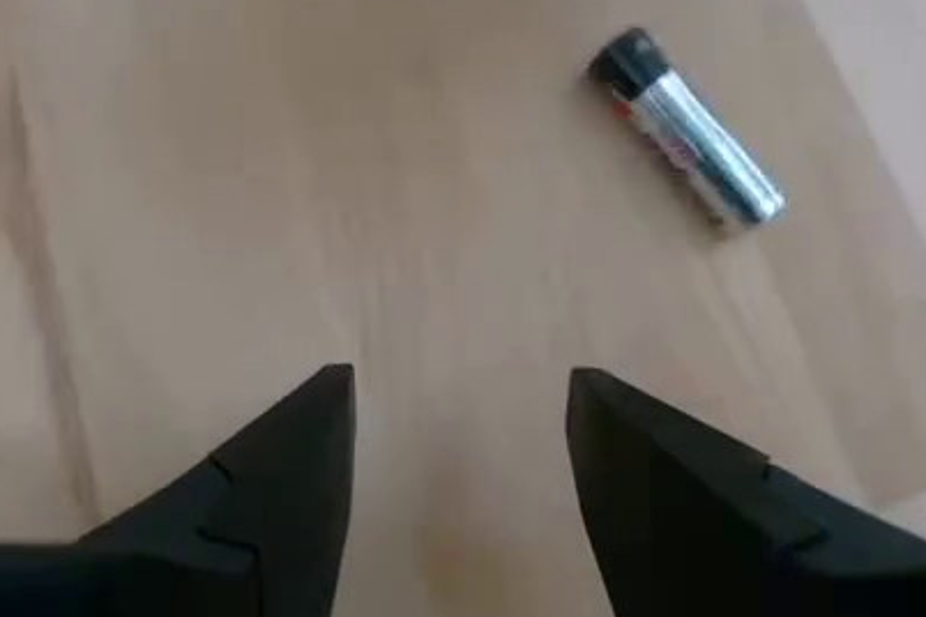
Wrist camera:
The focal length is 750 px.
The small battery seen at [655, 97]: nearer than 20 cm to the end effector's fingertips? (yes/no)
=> yes
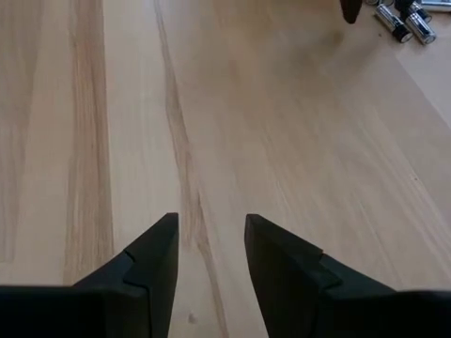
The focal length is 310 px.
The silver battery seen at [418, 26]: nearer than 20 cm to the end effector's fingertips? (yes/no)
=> no
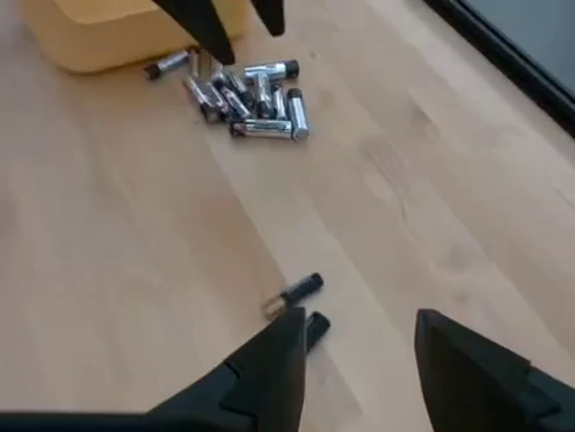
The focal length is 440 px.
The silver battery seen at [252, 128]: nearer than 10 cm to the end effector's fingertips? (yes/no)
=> no
